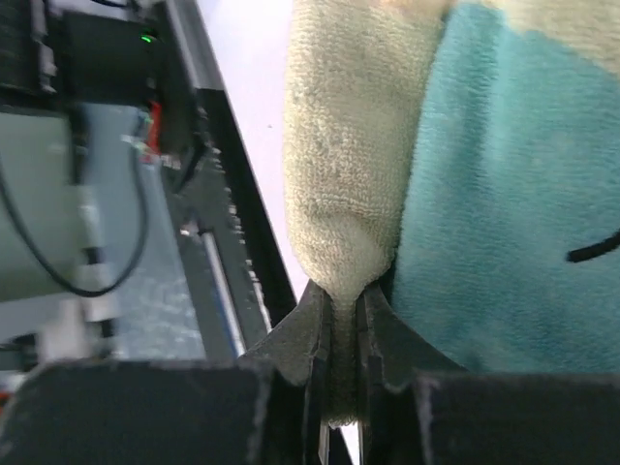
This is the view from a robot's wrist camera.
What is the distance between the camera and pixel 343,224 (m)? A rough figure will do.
Along the camera's viewing axis, pixel 343,224 is 0.11 metres out.
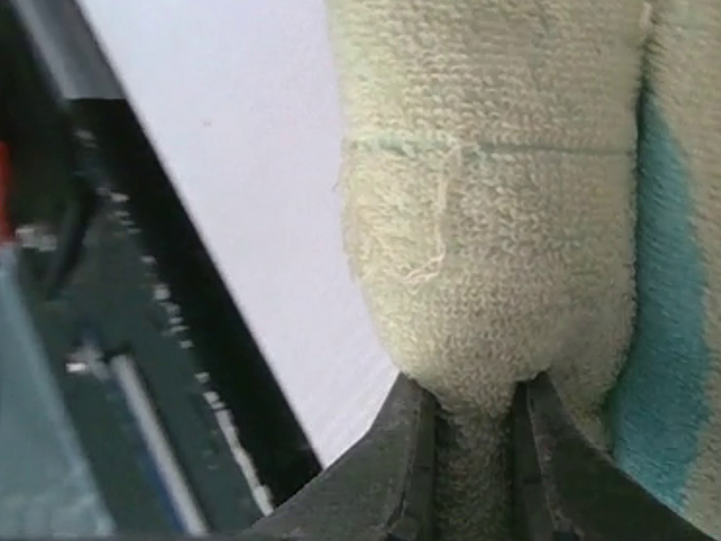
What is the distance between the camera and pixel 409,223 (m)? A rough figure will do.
Along the camera's viewing axis, pixel 409,223 is 0.12 metres out.
